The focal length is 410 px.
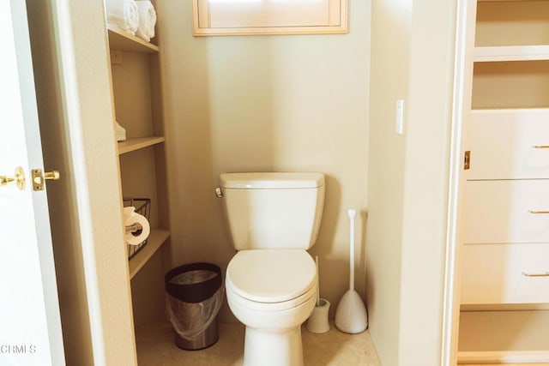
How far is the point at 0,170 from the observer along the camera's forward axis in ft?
3.83

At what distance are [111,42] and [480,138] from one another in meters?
1.54

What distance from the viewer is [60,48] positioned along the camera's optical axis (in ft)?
3.76

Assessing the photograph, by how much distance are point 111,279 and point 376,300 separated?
1186mm

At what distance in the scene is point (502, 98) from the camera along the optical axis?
2.03 meters

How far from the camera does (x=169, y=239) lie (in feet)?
6.96

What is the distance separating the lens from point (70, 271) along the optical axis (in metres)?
1.29

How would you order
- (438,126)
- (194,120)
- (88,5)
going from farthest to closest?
(194,120)
(438,126)
(88,5)

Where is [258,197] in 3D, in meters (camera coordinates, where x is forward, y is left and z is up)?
(1.89, 0.07, -0.07)

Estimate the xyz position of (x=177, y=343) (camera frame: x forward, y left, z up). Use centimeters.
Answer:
(197, 46, -76)

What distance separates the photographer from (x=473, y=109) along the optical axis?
1.88 metres

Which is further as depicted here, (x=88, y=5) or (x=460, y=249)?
(x=460, y=249)

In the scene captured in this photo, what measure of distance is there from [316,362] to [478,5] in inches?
72.0

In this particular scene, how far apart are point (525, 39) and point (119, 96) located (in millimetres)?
1949

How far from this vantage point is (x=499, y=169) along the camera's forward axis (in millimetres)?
1678

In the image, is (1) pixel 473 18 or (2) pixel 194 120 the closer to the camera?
(1) pixel 473 18

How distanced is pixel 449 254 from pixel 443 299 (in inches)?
6.6

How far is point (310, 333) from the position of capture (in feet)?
6.77

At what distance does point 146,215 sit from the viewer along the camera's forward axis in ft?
6.60

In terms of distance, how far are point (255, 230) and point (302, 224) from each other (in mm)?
222

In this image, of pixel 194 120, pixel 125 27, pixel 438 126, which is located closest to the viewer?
pixel 438 126

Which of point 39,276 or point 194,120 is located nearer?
point 39,276

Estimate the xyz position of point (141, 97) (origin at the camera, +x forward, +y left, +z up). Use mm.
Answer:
(2010, 649, 418)
